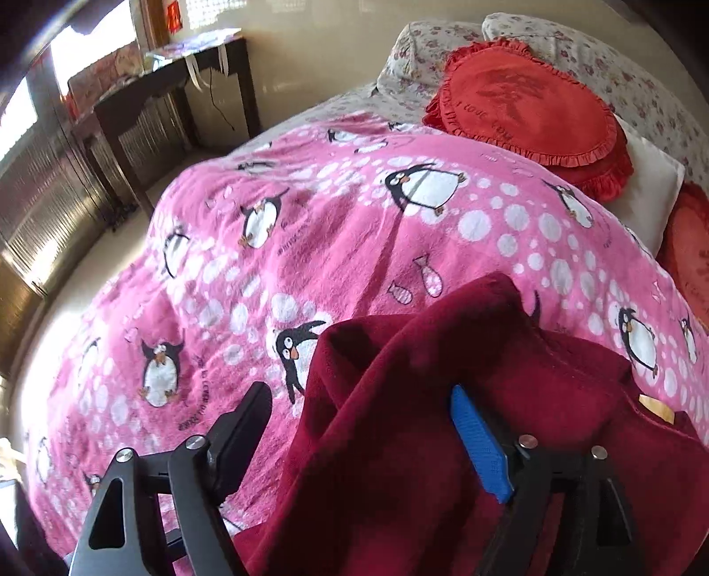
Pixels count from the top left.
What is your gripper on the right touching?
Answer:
A dark red garment
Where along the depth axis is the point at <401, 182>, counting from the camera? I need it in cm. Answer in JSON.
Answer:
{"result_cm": 16.9}
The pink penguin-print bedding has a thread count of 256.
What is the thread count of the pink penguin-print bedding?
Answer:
The pink penguin-print bedding has a thread count of 256.
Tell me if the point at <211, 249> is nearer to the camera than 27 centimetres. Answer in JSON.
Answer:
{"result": true}
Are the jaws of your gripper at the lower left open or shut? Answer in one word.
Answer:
Open
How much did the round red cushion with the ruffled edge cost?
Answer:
I can't tell the cushion's price from the photo.
